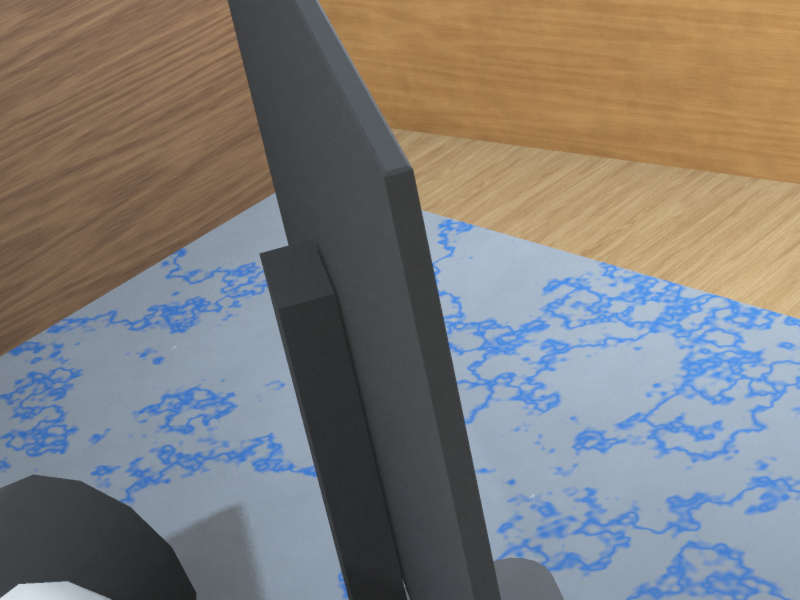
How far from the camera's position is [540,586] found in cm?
99.2

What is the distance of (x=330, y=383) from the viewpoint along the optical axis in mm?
782

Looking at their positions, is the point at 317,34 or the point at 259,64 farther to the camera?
the point at 259,64

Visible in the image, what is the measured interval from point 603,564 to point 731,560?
72 mm

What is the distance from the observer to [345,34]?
336.5 cm

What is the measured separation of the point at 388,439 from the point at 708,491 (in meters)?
0.399

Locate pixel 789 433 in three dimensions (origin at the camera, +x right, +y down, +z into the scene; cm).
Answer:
(23.7, 8.1, 108.7)

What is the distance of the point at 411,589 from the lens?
2.688 ft

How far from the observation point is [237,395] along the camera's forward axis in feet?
4.081

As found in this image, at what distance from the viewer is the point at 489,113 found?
128.05 inches

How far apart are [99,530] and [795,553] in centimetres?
45.1

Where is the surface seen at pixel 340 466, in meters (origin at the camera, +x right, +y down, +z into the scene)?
(-0.027, 0.075, 0.803)

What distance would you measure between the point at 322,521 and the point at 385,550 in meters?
0.272

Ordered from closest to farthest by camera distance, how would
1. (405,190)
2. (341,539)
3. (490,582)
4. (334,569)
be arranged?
1. (405,190)
2. (490,582)
3. (341,539)
4. (334,569)

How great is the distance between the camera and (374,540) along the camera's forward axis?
82.6 cm

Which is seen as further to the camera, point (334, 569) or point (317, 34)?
point (334, 569)

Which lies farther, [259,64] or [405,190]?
[259,64]

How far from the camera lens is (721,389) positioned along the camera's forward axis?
1.141 metres

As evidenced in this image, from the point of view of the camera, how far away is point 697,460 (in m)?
1.081

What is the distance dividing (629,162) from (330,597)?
2.162 metres

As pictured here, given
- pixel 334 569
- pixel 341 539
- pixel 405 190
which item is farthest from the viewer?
pixel 334 569

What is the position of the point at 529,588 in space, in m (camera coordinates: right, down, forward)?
(0.072, 0.160, 0.992)

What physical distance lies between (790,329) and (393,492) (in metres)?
0.503
